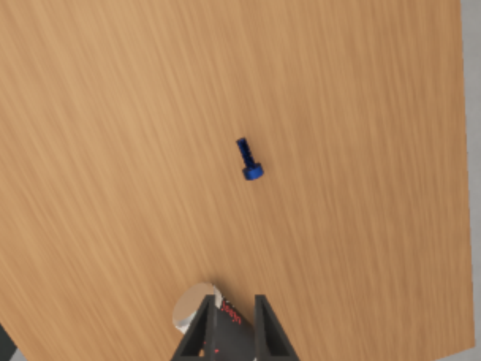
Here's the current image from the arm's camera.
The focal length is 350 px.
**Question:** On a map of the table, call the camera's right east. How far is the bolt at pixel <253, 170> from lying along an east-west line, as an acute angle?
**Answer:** about 69 deg

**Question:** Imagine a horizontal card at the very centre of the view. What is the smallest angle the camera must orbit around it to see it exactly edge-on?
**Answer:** about 71 deg

